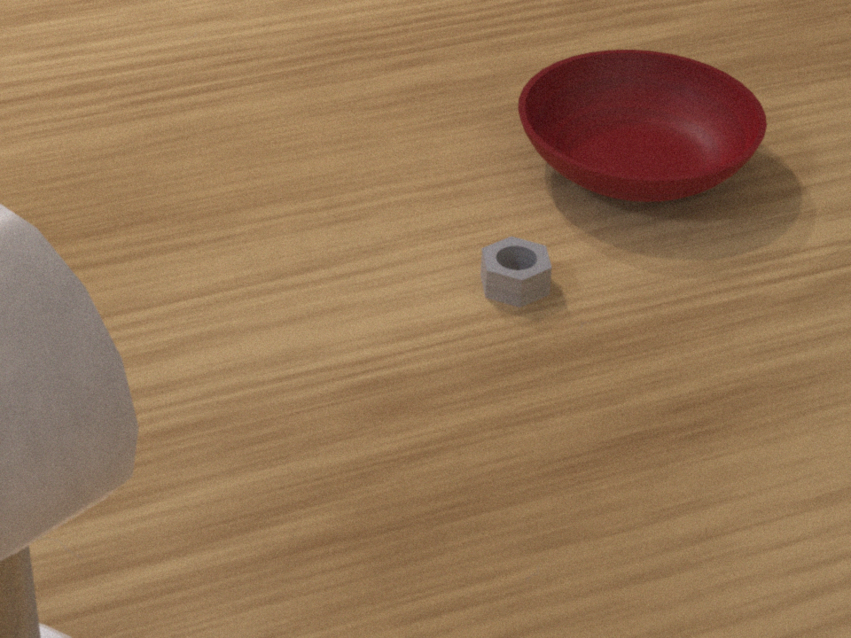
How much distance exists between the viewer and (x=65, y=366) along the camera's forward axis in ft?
1.540

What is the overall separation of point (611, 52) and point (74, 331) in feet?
1.517

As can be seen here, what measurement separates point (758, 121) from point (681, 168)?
0.126ft

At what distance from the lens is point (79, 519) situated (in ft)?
2.230

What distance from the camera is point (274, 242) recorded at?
81.2 cm

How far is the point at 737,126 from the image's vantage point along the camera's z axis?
86.2cm

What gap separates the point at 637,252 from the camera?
814mm

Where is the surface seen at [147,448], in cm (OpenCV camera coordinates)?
(-9.9, 4.6, 70.9)

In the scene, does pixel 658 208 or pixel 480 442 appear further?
pixel 658 208

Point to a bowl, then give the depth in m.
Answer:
(641, 123), 0.884 m

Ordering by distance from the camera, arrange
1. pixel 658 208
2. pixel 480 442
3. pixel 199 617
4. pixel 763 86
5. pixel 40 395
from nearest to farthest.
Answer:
pixel 40 395 < pixel 199 617 < pixel 480 442 < pixel 658 208 < pixel 763 86

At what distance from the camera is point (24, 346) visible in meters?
0.464

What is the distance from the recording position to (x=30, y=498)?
0.471 metres

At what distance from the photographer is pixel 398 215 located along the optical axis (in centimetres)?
83.0

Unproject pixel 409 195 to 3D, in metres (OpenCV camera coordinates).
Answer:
(-0.007, -0.052, 0.842)

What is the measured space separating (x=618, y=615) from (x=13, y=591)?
22.6cm
